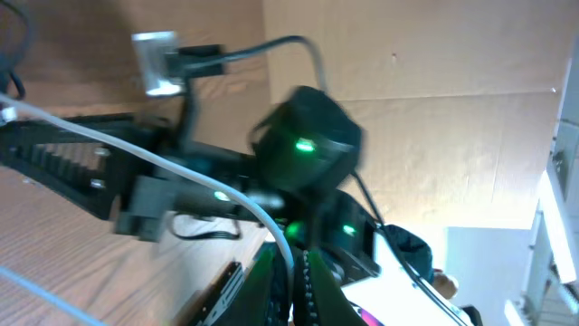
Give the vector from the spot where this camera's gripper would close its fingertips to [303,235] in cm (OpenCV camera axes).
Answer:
(1.0, 2.2, 13.2)

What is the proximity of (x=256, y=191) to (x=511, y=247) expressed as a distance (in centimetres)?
401.3

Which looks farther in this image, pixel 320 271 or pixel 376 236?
pixel 376 236

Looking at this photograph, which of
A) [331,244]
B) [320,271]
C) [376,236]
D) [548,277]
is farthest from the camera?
[548,277]

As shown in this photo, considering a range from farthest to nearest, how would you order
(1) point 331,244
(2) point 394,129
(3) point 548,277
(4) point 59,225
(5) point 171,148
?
1. (3) point 548,277
2. (2) point 394,129
3. (4) point 59,225
4. (1) point 331,244
5. (5) point 171,148

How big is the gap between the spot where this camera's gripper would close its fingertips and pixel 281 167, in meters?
0.109

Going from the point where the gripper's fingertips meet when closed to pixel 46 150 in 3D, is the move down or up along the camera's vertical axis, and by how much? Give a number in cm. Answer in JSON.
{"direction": "up", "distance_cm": 4.2}

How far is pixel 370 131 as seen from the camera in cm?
88.9

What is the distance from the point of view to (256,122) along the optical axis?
2.679 ft

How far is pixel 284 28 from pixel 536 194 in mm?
878

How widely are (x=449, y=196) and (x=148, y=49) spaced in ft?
3.091

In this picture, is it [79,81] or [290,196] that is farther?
[79,81]

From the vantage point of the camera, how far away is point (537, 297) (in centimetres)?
315.2

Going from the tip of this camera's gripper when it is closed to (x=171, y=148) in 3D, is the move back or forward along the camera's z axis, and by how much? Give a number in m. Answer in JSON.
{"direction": "forward", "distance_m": 0.098}

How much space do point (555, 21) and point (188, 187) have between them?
923mm

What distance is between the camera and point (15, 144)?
17.1 centimetres

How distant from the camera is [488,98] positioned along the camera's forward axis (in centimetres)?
78.5

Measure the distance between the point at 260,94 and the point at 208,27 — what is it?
277 millimetres

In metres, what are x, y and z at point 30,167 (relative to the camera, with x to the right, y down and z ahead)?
(-0.156, 0.003, 0.174)

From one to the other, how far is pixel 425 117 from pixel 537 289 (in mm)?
3589

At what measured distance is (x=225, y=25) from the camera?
25.09 inches

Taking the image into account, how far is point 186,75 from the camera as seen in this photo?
7.54 inches

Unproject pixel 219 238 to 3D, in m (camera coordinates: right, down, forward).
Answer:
(-0.157, 0.163, 0.639)

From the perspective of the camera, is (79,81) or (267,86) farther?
(267,86)

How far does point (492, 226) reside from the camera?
2.986 ft

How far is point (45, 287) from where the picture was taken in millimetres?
301

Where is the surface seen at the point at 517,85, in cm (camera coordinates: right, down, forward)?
(58.8, -20.3, 75.9)
